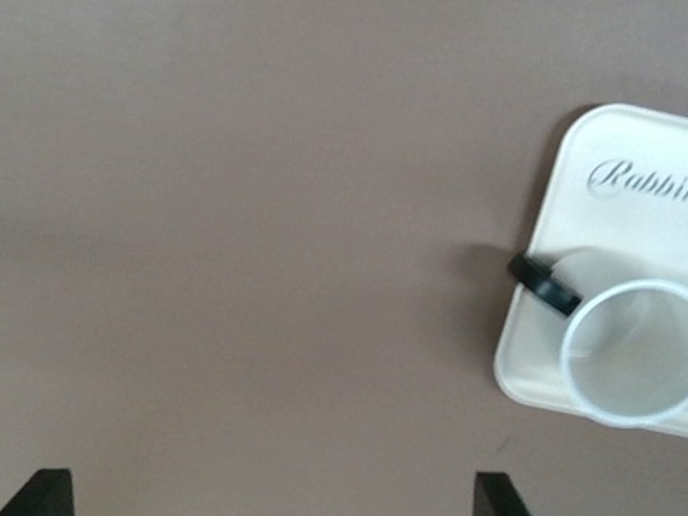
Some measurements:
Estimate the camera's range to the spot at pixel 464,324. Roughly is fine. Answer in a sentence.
It's about 50 cm away.
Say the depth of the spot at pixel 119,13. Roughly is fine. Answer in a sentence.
That's 44 cm.
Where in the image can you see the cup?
638,348
